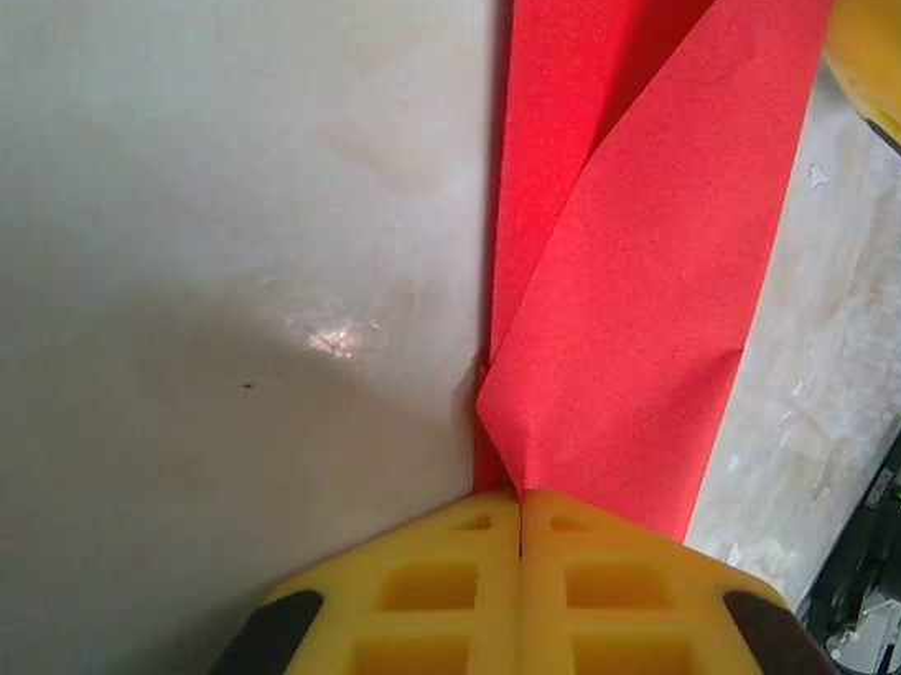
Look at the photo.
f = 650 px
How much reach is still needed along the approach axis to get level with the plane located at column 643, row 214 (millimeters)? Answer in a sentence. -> The forward distance from the fingertips along the tool axis to the plane located at column 643, row 214 is 23 millimeters.
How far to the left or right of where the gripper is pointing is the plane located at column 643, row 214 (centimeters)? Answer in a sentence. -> The TCP must translate sideways to align with the plane located at column 643, row 214, by 1.8 centimeters to the right.
